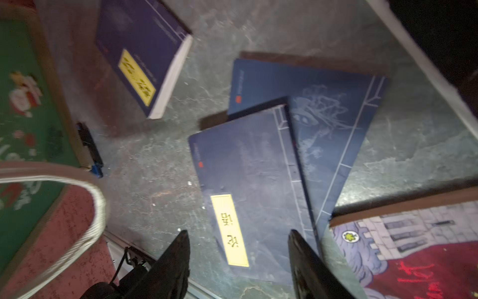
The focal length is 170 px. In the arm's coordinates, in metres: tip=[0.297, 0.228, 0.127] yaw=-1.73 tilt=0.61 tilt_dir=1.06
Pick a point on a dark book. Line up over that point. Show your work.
Dark book: pixel (332, 100)
Spot straight below the gripper: (288, 178)
Offset right in the picture ~ 0.029 m
Offset up in the picture ~ 0.072 m
Picture right, in the arm's axes = (cos(yaw), sin(yaw)) = (cos(-1.73), sin(-1.73)) = (-0.159, -0.987)
Picture up, in the arm's axes = (-sin(yaw), cos(yaw)) = (0.987, -0.159)
Move = offset right * picture right + offset up * picture up = 0.029 * (-0.159, -0.987) + 0.072 * (0.987, -0.159) = (0.066, -0.040) m
New position = tip + move = (0.297, 0.228) + (0.066, -0.040) = (0.363, 0.188) m
Length of the move = sqrt(0.066**2 + (-0.040)**2) = 0.077 m
Lined up before moving (within 0.02 m)? 0.077 >= 0.02, so no
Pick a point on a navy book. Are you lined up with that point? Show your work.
Navy book: pixel (143, 40)
Spot straight below the gripper: (288, 178)
Offset right in the picture ~ -0.225 m
Offset up in the picture ~ 0.148 m
Picture right, in the arm's axes = (cos(yaw), sin(yaw)) = (cos(-1.73), sin(-1.73)) = (-0.159, -0.987)
Picture up, in the arm's axes = (-sin(yaw), cos(yaw)) = (0.987, -0.159)
Move = offset right * picture right + offset up * picture up = -0.225 * (-0.159, -0.987) + 0.148 * (0.987, -0.159) = (0.182, 0.199) m
New position = tip + move = (0.297, 0.228) + (0.182, 0.199) = (0.479, 0.427) m
Length of the move = sqrt(0.182**2 + 0.199**2) = 0.270 m
Lined up (within 0.02 m)? 0.270 >= 0.02, so no
